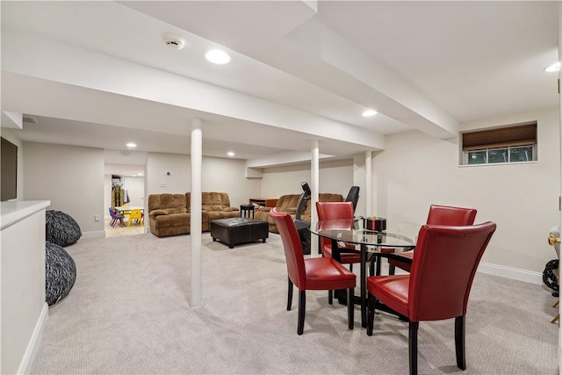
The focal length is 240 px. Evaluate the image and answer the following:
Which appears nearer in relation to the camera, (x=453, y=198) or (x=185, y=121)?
(x=185, y=121)

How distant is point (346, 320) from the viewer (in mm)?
2174

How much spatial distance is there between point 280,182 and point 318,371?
6814 millimetres

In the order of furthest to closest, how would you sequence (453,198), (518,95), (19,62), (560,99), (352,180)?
(352,180)
(453,198)
(518,95)
(19,62)
(560,99)

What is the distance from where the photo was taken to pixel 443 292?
58.8 inches

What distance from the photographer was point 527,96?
265cm

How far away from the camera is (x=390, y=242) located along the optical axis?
2039mm

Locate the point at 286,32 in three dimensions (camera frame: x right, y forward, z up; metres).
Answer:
(0.03, 1.24, 0.79)

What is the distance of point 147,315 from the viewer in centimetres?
226

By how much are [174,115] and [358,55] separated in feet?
5.79

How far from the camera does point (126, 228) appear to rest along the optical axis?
739cm

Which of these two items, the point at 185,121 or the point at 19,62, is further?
the point at 185,121

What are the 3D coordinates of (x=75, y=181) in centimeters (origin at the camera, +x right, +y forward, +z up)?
(-456, 544, 14)

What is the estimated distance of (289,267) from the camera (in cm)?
221

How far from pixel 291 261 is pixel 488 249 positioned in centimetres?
314

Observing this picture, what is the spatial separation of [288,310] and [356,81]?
210 centimetres

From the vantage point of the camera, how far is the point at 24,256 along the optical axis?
1584 millimetres

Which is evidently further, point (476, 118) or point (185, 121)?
point (476, 118)

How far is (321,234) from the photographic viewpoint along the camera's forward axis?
2.30 m

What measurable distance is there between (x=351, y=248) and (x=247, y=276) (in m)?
1.45

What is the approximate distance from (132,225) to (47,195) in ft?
10.5

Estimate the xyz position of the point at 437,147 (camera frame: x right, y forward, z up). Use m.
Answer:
(2.50, 3.89, 0.63)

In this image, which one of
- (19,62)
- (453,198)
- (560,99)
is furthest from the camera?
(453,198)
